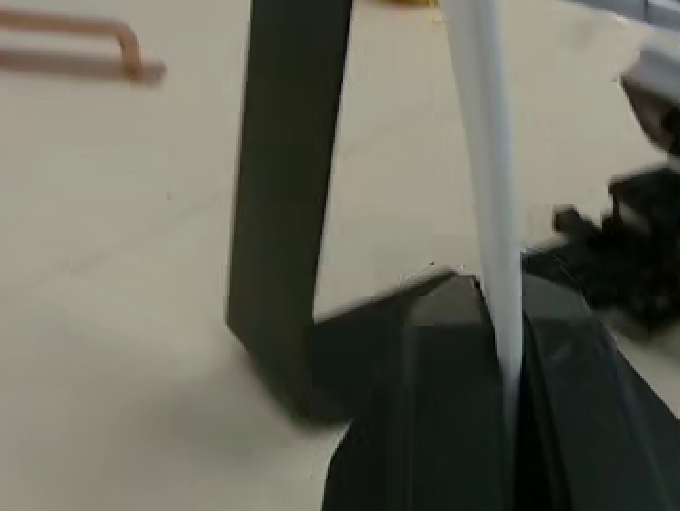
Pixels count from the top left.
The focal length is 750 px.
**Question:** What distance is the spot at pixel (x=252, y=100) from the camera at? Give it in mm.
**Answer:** around 220 mm

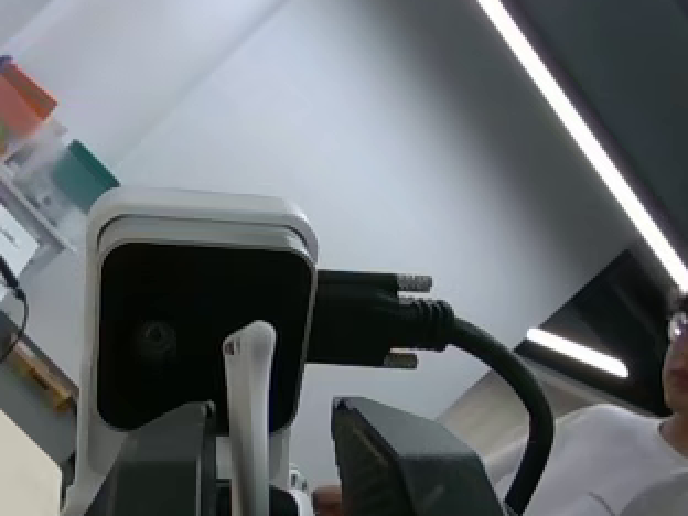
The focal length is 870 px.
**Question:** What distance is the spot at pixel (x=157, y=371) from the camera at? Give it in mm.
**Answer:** around 165 mm

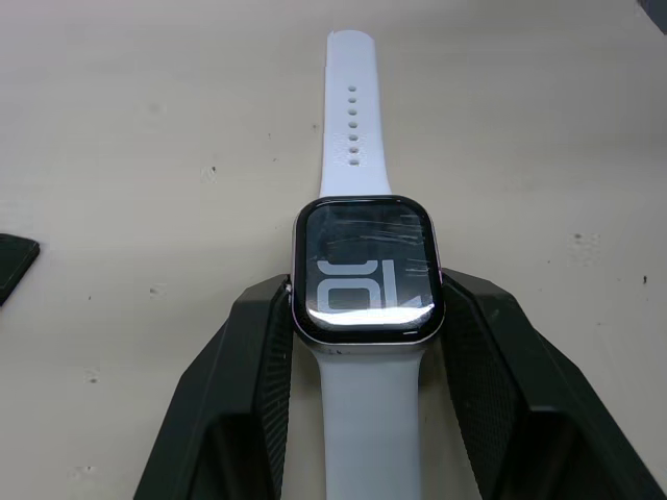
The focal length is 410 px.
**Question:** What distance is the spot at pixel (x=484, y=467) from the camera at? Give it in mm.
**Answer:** around 70 mm

